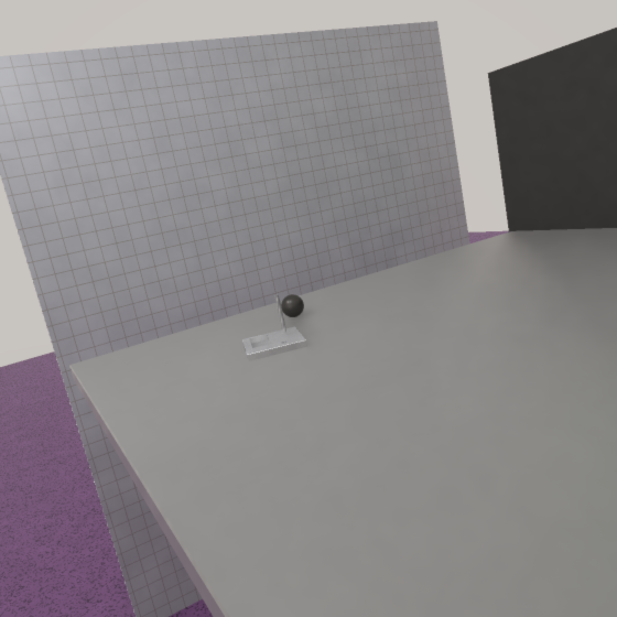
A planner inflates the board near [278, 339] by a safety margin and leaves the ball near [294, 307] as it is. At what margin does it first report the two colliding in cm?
10.0
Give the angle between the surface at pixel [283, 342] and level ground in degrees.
3
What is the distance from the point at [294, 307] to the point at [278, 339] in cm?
16.8
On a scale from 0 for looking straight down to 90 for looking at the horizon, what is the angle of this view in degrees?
78
